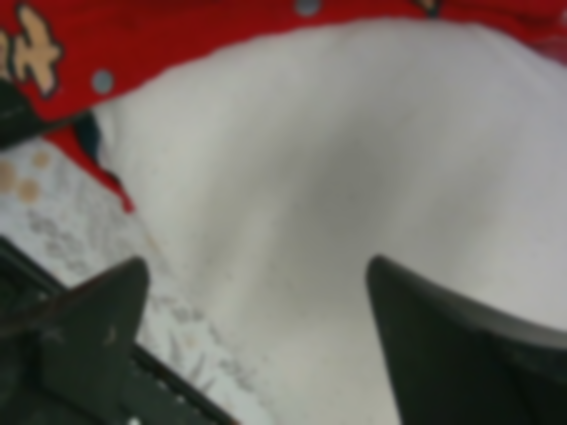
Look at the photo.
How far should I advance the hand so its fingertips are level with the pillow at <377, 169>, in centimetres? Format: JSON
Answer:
{"value_cm": 6}
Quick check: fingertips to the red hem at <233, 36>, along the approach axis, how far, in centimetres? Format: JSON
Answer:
{"value_cm": 13}
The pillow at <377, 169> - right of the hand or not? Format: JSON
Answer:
{"value": true}
